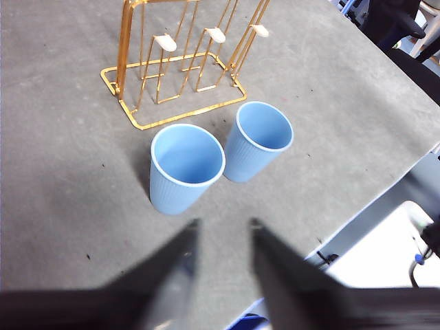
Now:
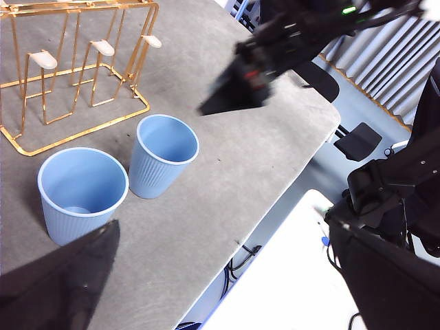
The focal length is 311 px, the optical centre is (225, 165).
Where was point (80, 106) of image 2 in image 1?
[186, 90]
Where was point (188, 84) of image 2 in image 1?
[285, 77]
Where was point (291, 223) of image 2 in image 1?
[381, 232]
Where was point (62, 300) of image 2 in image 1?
on the gripper
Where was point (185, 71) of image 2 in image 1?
[284, 64]
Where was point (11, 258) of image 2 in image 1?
[118, 214]
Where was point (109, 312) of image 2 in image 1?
hidden
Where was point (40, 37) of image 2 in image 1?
[159, 25]
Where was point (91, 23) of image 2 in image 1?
[202, 14]
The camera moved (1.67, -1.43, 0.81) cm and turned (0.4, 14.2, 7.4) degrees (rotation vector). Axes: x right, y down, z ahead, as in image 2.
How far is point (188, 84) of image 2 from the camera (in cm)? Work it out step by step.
Same point in image 1: (285, 77)
Lens distortion: small
Corrected for the turn = (285, 77) rotated by (-0.4, -14.2, -7.4) degrees = (196, 78)
Parallax in x = 196 - 188 = 8 px, too small to triangulate
Estimated depth: about 67.8 cm
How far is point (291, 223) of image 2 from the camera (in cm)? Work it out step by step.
Same point in image 1: (381, 232)
Lens distortion: small
Corrected for the turn = (381, 232) rotated by (-0.4, -14.2, -7.4) degrees = (300, 214)
Parallax in x = 300 - 291 = 9 px, too small to triangulate
Estimated depth: about 56.0 cm
